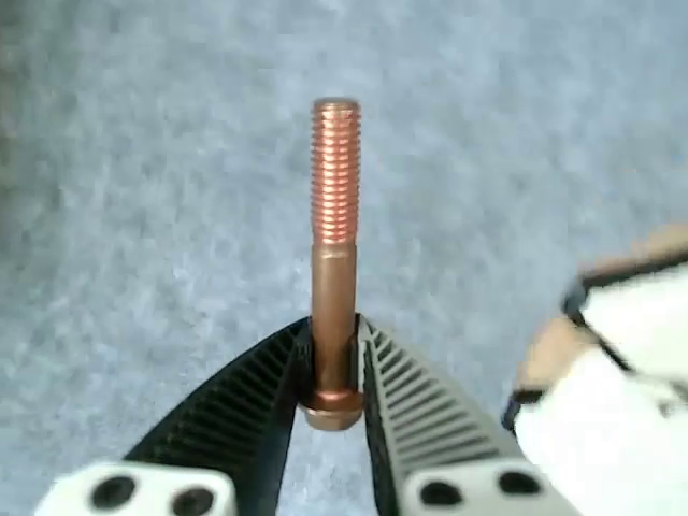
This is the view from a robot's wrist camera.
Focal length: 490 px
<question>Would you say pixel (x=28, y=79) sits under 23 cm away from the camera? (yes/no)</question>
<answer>Yes</answer>
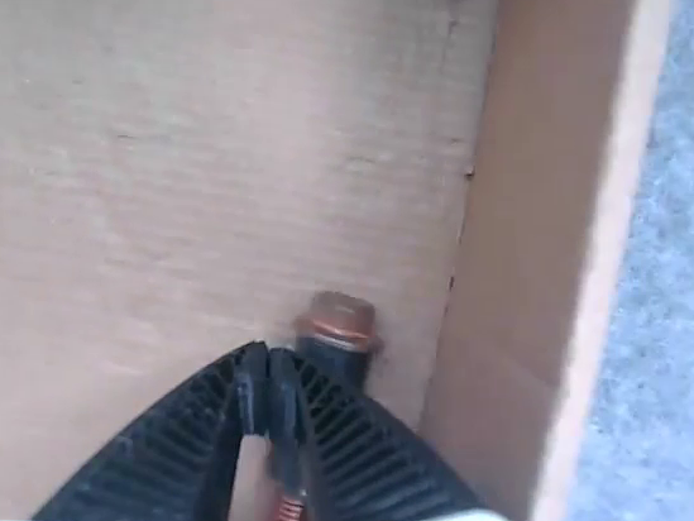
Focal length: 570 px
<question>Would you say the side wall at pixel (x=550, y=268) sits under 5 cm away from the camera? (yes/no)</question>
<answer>No</answer>
